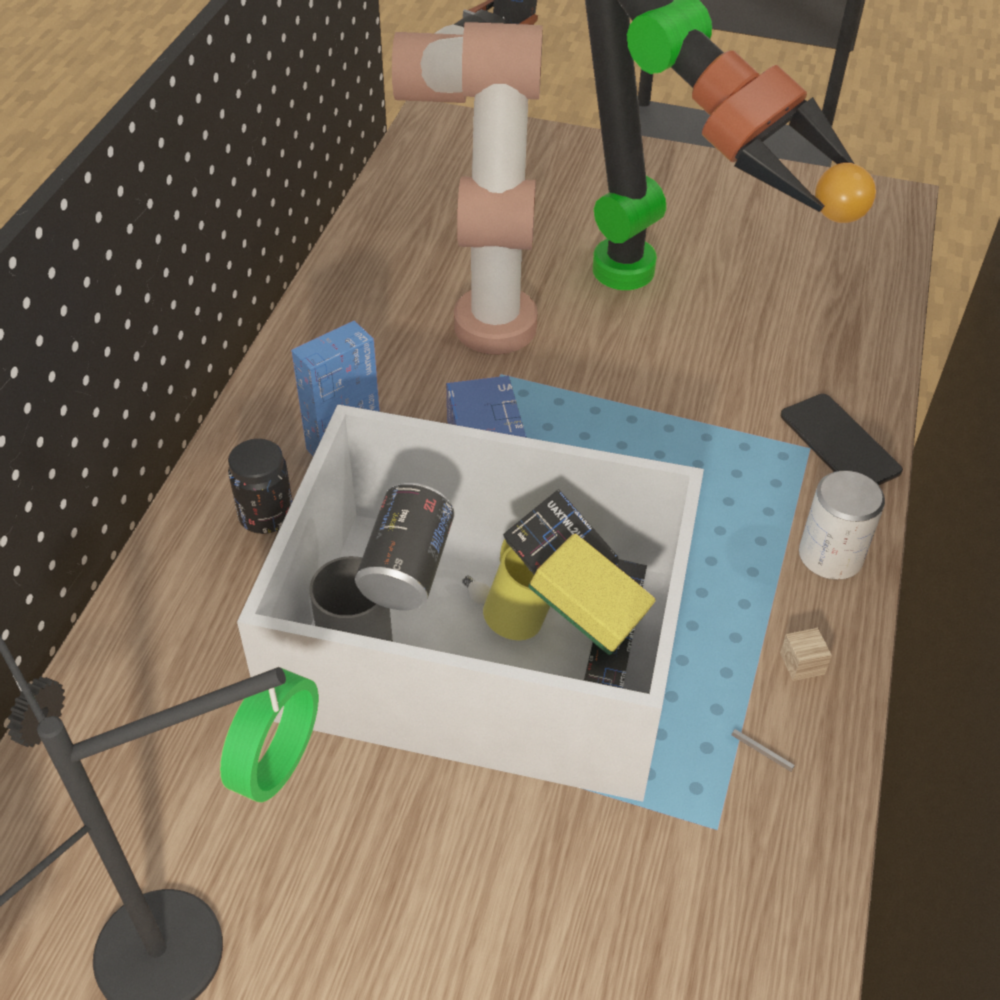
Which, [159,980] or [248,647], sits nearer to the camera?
[159,980]

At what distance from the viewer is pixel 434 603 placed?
1.40 metres

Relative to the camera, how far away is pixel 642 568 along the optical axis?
4.338 feet

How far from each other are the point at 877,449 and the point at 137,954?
1019 mm

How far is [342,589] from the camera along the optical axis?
1.34 meters

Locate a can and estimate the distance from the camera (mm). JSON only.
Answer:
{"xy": [841, 524], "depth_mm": 1362}

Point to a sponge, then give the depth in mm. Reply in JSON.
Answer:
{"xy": [591, 593], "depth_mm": 1221}

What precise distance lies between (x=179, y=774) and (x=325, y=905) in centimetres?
20.9

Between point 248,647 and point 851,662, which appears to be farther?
point 851,662

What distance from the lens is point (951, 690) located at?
1.54 metres

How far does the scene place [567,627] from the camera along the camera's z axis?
1.38 metres

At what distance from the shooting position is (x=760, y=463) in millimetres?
1553

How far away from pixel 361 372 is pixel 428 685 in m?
0.45

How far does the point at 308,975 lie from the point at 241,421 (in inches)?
28.28

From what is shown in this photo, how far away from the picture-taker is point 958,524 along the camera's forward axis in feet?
5.71

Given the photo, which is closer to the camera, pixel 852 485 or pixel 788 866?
pixel 788 866

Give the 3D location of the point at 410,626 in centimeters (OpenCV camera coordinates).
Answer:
(-9.8, 13.9, 137.9)

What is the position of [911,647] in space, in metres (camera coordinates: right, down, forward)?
(0.621, 0.223, 1.899)

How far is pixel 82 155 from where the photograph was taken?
4.235 ft
